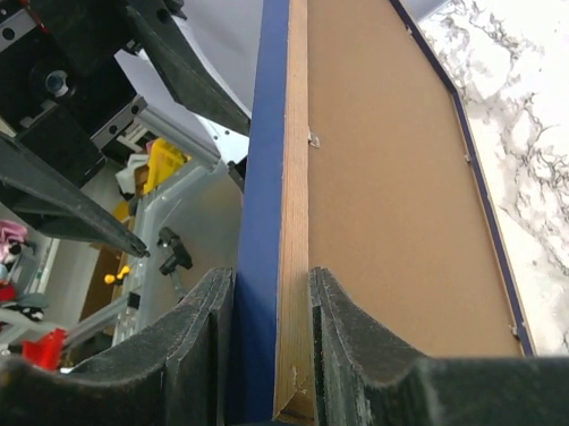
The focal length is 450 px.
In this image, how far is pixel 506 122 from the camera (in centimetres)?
49.5

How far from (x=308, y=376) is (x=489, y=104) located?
1.632 feet

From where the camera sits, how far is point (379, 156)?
0.254m

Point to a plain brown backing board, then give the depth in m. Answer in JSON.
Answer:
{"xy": [391, 169], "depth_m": 0.261}

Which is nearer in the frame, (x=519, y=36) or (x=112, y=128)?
(x=112, y=128)

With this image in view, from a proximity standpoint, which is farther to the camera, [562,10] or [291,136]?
[562,10]

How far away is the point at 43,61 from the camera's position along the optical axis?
0.245 meters

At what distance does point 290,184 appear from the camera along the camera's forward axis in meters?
0.157

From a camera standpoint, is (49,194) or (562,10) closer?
(49,194)

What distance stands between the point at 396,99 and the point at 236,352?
0.244 metres

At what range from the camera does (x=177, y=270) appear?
828 millimetres

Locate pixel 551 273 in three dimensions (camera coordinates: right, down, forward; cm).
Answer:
(24.1, 5.5, 39.4)

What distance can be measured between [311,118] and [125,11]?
0.424 feet

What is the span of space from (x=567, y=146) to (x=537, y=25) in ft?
0.602

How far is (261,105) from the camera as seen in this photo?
184mm

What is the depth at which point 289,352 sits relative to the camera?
122mm

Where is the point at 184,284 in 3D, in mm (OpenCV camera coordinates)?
(-180, 129, 800)

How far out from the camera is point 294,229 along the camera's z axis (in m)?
0.149
